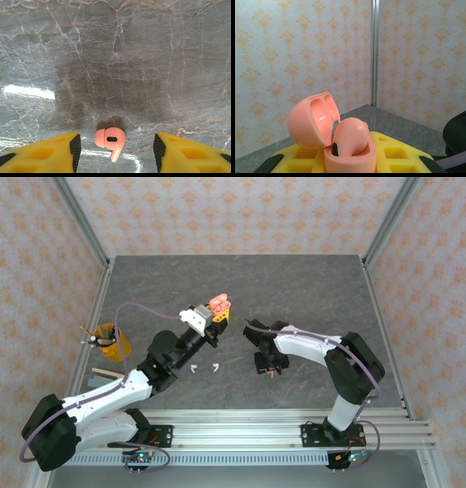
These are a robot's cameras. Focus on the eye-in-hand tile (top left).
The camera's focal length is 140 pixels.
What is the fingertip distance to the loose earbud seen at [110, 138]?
About 0.5 centimetres.
